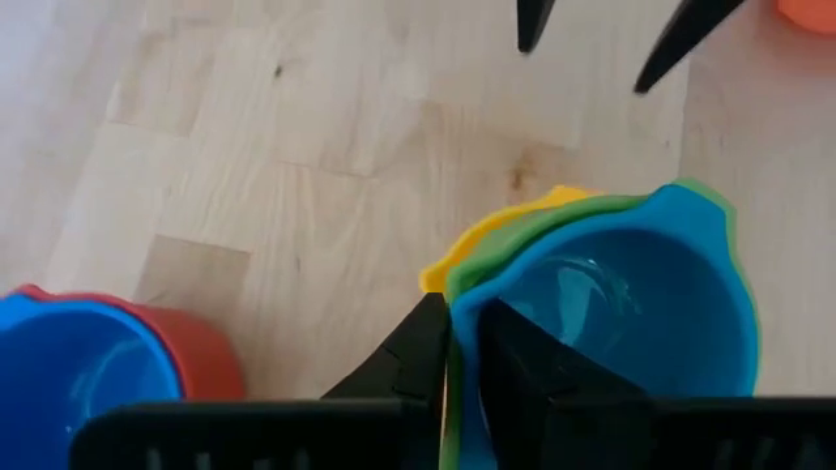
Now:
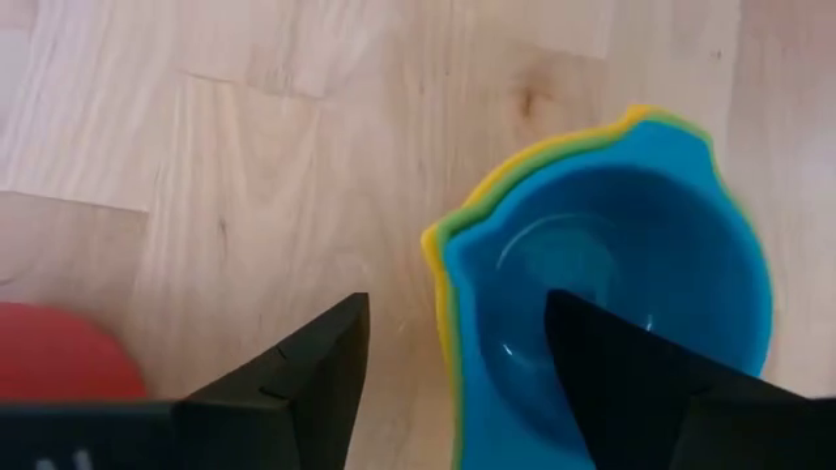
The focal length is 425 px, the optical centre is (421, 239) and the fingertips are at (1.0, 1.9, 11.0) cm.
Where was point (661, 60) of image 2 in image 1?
[621, 149]
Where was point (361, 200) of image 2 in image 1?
[394, 246]
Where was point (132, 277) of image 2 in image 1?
[237, 295]
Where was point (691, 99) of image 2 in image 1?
[645, 178]
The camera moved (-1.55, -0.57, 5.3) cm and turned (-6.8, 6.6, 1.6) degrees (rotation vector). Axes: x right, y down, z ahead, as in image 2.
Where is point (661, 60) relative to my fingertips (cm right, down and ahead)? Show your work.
In image 1: (621, 149)
Lens distortion: small
Corrected for the turn = (621, 149) rotated by (6.8, -6.6, -1.6) degrees = (566, 95)
Parallax in x = 566 - 661 = -95 px
Pixels from centre = 566 - 421 = 145 px
Depth = (focal length * move right - pixels from centre * move ahead) / parallax = (425 * (-1.55) - 145 * 5.3) / (-95) = (-658.75 - 768.5) / (-95) = -1427.25 / (-95) = 15.0 cm
Right of the camera ≈ 8.6 cm
Down from the camera ≈ -6.5 cm
Offset = (right, down, depth) - fingertips = (8.6, -6.5, 15.0) - (1.0, 1.9, 11.0) = (7.6, -8.4, 4.0) cm
Between the fingers? no
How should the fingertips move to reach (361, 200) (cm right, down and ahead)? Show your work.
In image 1: (394, 246)
Lens distortion: small
Corrected for the turn = (394, 246) rotated by (6.8, -6.6, -1.6) degrees = (343, 197)
Parallax in x = 343 - 361 = -18 px
Pixels from centre = 343 - 421 = -78 px
Depth = (focal length * move right - pixels from centre * move ahead) / parallax = (425 * (-1.55) - (-78) * 5.3) / (-18) = (-658.75 - (-413.4)) / (-18) = -245.35 / (-18) = 13.6 cm
Right of the camera = (x - centre x) * depth / focal length = (361 - 421) * 13.6 / 425 = -1.9 cm
Down from the camera = (y - centre y) * depth / focal length = (200 - 239) * 13.6 / 425 = -1.2 cm
Offset = (right, down, depth) - fingertips = (-1.9, -1.2, 13.6) - (1.0, 1.9, 11.0) = (-2.9, -3.1, 2.6) cm
Between the fingers? no
